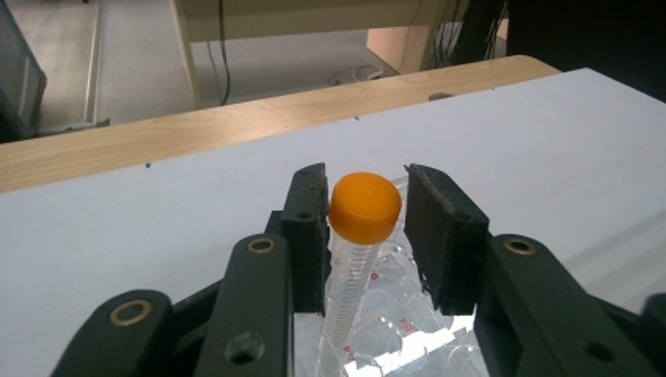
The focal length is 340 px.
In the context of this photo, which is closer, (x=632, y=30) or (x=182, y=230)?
(x=182, y=230)

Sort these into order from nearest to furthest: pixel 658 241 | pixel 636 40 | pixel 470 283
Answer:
pixel 470 283
pixel 658 241
pixel 636 40

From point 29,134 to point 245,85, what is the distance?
908mm

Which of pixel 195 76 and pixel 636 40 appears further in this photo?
pixel 195 76

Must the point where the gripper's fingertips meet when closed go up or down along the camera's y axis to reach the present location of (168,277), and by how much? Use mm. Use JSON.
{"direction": "down", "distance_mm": 52}

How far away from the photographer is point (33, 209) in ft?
0.78

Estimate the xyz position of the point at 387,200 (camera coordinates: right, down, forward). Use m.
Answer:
(0.014, 0.003, 0.087)

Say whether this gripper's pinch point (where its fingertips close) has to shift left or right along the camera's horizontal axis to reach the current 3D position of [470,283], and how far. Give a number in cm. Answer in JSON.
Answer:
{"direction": "right", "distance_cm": 2.1}

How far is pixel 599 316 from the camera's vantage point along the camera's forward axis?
52mm

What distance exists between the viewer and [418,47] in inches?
68.14

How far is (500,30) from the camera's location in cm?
137.4

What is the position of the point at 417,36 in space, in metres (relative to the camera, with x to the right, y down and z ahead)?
(0.425, -0.767, 1.717)

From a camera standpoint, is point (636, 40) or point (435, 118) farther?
point (636, 40)

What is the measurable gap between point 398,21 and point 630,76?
0.95 m

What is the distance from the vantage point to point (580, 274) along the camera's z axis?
233 mm

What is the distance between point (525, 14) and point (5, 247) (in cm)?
150.9

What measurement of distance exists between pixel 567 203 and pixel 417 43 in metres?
1.65

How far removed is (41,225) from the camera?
8.97 inches

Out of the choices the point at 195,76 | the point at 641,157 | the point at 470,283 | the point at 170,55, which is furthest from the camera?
the point at 170,55

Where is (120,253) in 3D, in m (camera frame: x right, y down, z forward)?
(-0.137, 0.042, 0.217)

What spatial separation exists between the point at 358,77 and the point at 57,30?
1945 mm

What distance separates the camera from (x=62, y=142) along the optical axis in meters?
0.32

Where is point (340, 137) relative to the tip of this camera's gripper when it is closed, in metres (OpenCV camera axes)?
(-0.003, -0.051, 0.215)

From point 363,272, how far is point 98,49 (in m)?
2.50

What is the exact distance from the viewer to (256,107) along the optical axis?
391 mm

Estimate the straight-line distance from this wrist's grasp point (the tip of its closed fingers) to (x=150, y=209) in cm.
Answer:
19.6

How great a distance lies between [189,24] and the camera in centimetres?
126.7
